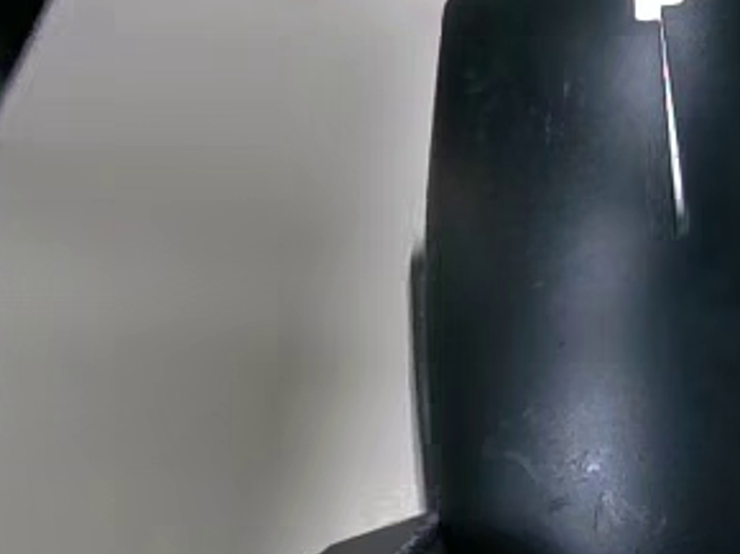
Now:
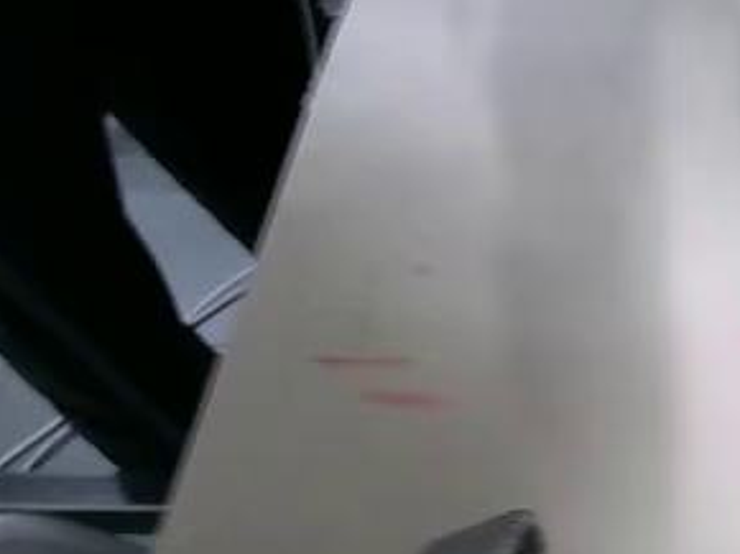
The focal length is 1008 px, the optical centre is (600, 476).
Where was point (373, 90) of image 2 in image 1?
out of view
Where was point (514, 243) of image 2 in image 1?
out of view
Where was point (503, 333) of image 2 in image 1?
out of view
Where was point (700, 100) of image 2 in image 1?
out of view
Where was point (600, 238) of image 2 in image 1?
out of view
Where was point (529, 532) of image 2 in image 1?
on the gripper
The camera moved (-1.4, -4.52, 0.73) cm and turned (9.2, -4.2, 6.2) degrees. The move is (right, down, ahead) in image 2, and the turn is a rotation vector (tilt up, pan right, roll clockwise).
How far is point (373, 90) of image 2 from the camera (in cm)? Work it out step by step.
Same point in image 1: out of view, so can't triangulate
Estimated depth ~ 29.4 cm
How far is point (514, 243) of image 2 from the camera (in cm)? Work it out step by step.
Same point in image 1: out of view, so can't triangulate
Estimated depth ~ 25.2 cm
